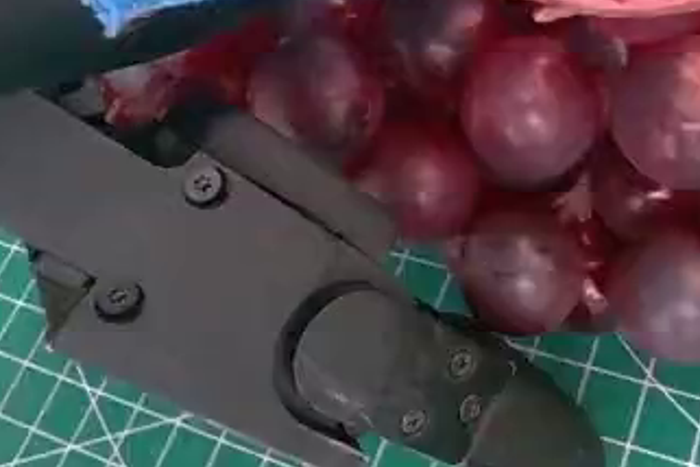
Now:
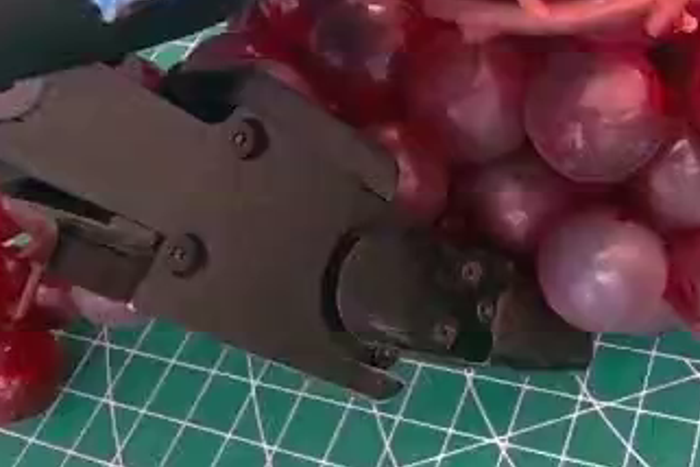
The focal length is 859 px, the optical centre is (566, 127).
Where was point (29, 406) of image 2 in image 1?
hidden
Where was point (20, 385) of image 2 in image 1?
hidden
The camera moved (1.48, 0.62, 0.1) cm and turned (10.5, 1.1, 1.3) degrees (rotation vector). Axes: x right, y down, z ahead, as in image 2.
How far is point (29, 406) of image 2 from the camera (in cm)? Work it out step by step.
In image 1: hidden, so can't triangulate
Estimated depth ≈ 14.8 cm
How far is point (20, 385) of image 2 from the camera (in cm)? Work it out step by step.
In image 1: hidden, so can't triangulate
Estimated depth ≈ 14.7 cm
